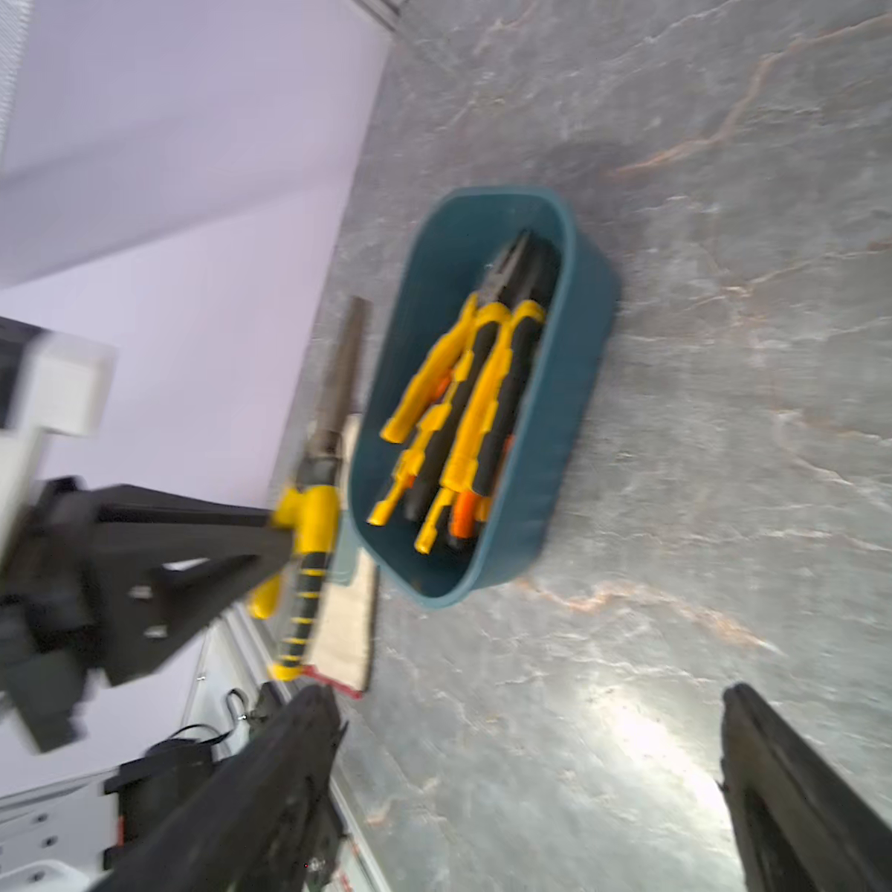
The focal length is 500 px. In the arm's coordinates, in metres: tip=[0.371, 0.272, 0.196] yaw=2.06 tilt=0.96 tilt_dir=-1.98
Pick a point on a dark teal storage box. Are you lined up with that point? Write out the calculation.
Dark teal storage box: at (479, 218)
Where the gripper would land, going straight down: (789, 627)
Gap right in the picture ≈ -0.162 m
Gap up in the picture ≈ 0.246 m
Picture right, in the arm's axes = (cos(yaw), sin(yaw)) = (cos(2.06), sin(2.06)) = (-0.470, 0.883)
Picture up, in the arm's axes = (-sin(yaw), cos(yaw)) = (-0.883, -0.470)
Move = gap right * picture right + gap up * picture up = -0.162 * (-0.470, 0.883) + 0.246 * (-0.883, -0.470) = (-0.141, -0.259) m
Goal = tip + move = (0.371, 0.272) + (-0.141, -0.259) = (0.230, 0.013) m
Length of the move = sqrt((-0.141)^2 + (-0.259)^2) = 0.295 m
Lined up (within 0.02 m)? 0.295 >= 0.02, so no
